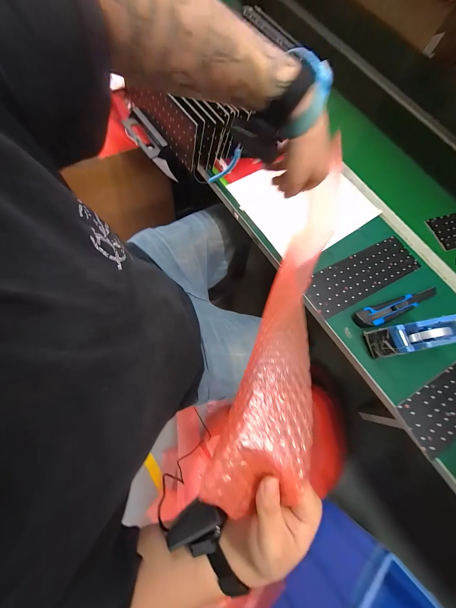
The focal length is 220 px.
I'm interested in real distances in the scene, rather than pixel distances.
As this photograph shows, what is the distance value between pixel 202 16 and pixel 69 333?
298 mm

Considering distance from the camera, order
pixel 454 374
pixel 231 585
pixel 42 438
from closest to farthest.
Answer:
1. pixel 42 438
2. pixel 231 585
3. pixel 454 374

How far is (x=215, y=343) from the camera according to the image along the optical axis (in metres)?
0.50

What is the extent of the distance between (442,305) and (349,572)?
2.735 feet

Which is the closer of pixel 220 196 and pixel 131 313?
pixel 131 313

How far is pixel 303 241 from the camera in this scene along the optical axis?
448 millimetres

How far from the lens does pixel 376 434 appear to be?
1094 millimetres

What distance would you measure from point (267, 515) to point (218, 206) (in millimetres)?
659

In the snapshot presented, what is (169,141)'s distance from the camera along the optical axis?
0.48 meters

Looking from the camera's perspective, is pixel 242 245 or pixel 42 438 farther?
pixel 242 245

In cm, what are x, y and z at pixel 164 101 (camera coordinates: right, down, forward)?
(-12.5, -39.9, 43.1)

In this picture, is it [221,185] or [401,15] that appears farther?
[401,15]

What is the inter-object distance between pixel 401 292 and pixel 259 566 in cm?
50.2

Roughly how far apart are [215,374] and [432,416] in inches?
15.86

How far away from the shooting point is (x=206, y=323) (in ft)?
1.66

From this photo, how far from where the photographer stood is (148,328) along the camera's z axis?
0.843ft

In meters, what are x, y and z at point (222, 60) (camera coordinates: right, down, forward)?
(-0.005, -0.243, 0.219)

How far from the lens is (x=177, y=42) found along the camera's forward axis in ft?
0.68

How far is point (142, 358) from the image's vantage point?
0.770 ft

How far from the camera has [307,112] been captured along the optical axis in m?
0.25

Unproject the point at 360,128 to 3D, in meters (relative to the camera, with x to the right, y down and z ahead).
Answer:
(0.406, -0.541, 0.673)

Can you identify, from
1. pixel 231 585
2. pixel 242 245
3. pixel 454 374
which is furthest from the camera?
pixel 242 245

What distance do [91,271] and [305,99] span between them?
0.28 meters
